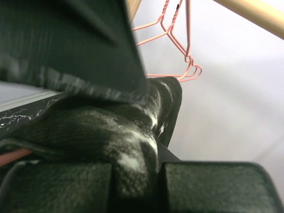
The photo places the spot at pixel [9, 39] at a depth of 3.9 cm.
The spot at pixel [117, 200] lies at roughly 4.4 cm from the camera.
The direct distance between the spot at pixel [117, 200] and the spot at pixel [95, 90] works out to 3.7 cm.
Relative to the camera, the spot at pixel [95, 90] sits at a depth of 6.2 cm.
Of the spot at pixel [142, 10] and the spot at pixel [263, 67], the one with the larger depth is the spot at pixel [142, 10].
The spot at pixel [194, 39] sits 55.8 cm from the camera.
